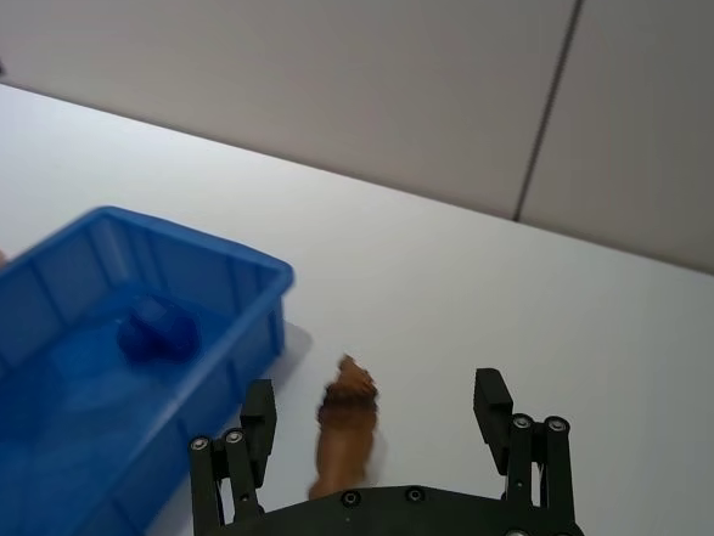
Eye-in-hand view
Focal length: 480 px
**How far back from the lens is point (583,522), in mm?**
About 271 mm

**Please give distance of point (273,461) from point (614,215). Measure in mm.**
About 379 mm

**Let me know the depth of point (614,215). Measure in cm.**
About 45.5 cm

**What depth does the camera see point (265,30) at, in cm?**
About 50.9 cm

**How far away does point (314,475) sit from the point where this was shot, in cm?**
About 28.8 cm

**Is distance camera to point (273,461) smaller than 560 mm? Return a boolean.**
True

